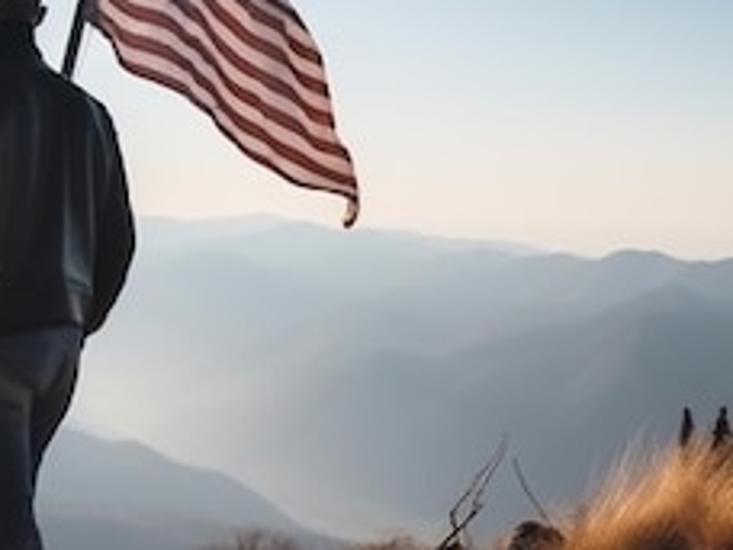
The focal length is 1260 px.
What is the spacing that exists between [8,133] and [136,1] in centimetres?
302

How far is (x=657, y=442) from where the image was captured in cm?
852

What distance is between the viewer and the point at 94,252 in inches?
228

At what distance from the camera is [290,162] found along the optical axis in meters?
8.46

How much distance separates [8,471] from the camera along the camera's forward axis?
5042mm

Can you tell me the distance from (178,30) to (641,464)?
404 cm

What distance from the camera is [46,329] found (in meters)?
5.16

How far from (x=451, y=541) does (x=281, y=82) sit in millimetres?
3257

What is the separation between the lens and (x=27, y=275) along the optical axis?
5.11m

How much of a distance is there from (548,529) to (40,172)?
3.95m

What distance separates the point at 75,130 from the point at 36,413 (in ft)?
4.15

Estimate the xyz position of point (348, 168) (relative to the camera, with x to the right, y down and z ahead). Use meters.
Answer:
(-0.14, -0.74, 8.82)

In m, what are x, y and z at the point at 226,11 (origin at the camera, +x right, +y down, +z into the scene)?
(-0.96, -1.80, 8.53)

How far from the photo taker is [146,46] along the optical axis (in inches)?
310

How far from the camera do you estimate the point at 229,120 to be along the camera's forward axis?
8.32m

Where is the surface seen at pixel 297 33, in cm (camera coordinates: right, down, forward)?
(-49, -167, 867)

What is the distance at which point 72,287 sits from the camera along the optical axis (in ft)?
17.3

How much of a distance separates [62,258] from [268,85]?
11.9ft
